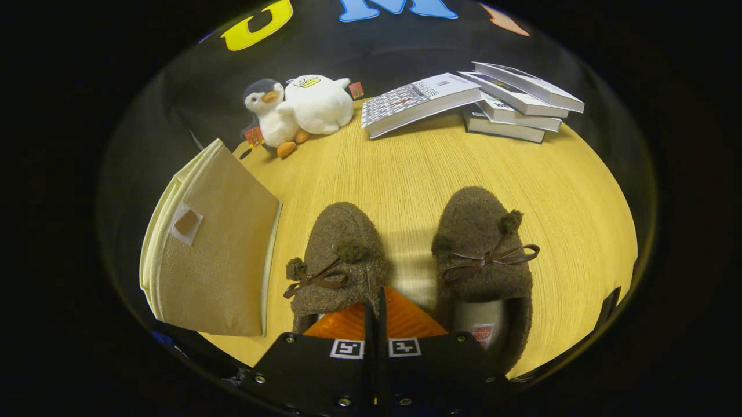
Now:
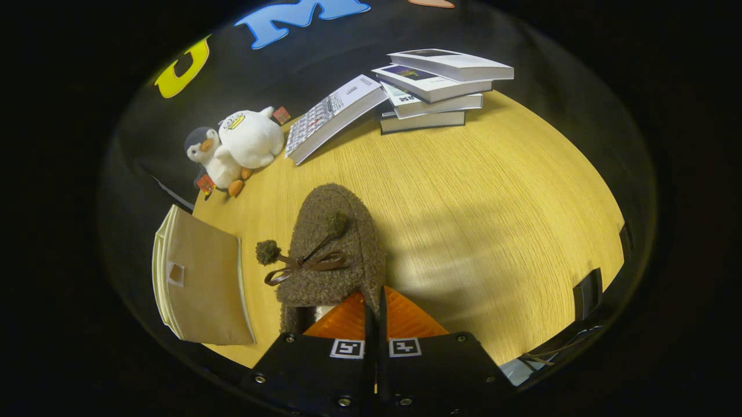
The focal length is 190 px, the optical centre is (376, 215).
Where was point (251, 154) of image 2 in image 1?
[317, 118]
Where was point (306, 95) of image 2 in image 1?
[383, 78]
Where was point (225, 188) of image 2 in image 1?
[274, 147]
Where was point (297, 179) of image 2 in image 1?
[369, 152]
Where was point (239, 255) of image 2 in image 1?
[276, 222]
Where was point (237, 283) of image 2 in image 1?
[262, 256]
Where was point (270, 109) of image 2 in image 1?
[346, 80]
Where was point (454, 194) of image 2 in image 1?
[539, 202]
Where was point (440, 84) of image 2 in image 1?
[535, 102]
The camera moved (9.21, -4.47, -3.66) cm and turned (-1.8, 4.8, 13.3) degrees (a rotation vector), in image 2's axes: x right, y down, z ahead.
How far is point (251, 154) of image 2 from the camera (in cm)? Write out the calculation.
Same point in image 1: (317, 118)
Lens distortion: too large to triangulate
Estimated depth ≈ 36.7 cm
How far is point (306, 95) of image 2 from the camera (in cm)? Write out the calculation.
Same point in image 1: (383, 78)
Lens distortion: too large to triangulate
Estimated depth ≈ 45.4 cm
